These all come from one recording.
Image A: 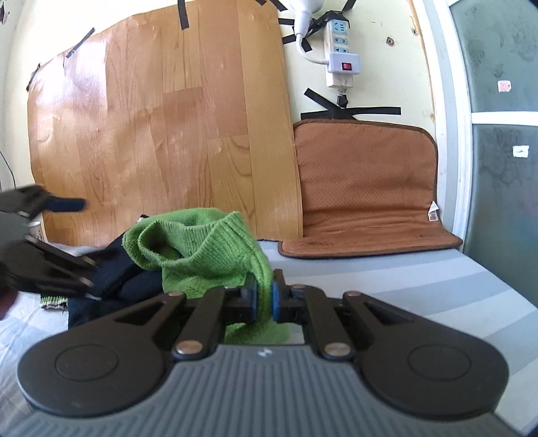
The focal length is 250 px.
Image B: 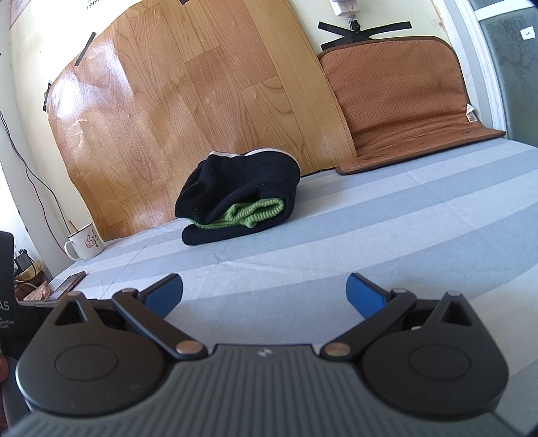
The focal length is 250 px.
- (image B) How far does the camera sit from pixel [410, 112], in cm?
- 43.0 centimetres
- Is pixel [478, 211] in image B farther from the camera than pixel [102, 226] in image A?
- no
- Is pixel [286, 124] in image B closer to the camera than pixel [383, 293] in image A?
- no
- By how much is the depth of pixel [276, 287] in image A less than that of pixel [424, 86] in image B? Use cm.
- 30.4 centimetres
